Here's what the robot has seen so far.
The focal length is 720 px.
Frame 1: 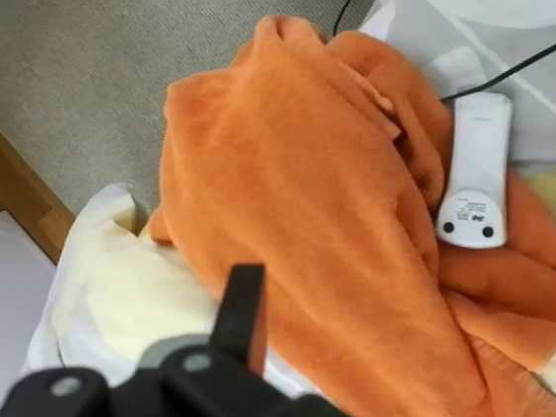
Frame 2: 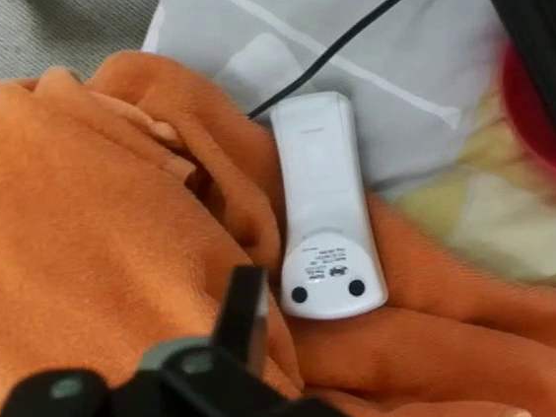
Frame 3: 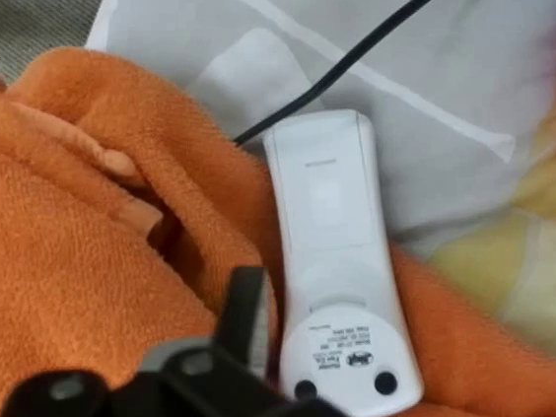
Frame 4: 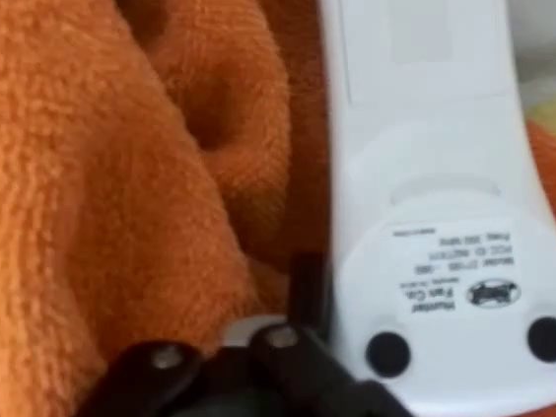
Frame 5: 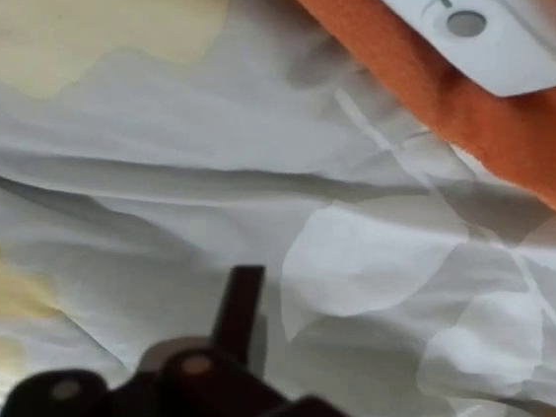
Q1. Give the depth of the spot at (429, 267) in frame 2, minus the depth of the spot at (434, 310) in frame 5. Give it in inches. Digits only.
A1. -3.1

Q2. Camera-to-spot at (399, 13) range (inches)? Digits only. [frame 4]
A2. 6.4

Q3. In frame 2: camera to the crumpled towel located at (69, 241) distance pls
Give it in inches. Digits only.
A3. 15.4

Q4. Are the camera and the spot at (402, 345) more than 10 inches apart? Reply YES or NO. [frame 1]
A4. YES.

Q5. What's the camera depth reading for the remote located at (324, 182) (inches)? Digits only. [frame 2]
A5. 16.4

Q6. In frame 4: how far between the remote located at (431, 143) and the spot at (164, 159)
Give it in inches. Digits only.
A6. 2.3

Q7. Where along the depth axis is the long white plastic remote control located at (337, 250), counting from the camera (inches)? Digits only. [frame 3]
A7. 12.0

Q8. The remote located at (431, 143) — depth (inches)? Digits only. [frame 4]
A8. 6.2

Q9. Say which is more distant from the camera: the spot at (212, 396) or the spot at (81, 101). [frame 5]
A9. spot at (81, 101)

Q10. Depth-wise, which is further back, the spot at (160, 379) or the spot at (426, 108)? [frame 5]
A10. spot at (426, 108)

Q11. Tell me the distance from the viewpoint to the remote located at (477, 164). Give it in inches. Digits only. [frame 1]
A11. 23.7

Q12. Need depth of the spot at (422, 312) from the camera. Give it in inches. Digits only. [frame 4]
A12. 5.6

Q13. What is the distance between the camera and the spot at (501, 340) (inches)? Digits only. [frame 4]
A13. 5.5

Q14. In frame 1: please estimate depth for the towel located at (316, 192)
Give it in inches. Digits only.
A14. 23.5

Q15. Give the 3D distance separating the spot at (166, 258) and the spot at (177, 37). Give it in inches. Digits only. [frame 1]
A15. 32.3

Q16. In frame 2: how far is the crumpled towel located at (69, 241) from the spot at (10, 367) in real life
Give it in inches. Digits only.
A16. 2.9

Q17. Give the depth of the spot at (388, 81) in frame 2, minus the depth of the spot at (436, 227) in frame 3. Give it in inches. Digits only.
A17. 4.0

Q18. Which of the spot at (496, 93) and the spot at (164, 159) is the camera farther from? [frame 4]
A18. spot at (496, 93)

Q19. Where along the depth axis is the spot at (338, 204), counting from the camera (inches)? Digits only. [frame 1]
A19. 23.3

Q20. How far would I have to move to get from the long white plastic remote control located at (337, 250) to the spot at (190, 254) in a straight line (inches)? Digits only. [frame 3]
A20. 2.4

